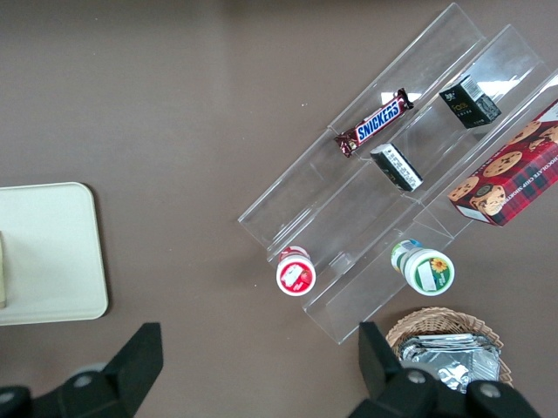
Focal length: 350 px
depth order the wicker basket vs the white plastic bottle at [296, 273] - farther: The wicker basket.
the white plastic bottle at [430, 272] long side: 3.1 inches.
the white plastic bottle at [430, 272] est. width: 1.9 inches.
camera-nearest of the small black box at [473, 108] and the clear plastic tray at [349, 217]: The small black box.
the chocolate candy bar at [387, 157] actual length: 3.0 inches.
